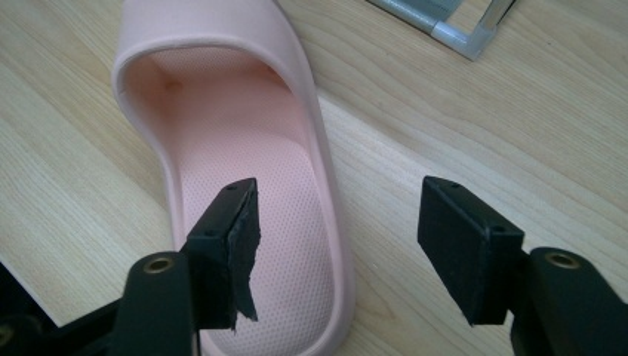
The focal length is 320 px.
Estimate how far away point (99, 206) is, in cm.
19.7
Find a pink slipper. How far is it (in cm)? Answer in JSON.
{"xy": [215, 86], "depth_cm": 20.0}
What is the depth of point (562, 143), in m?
0.20
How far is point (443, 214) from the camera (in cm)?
8.7
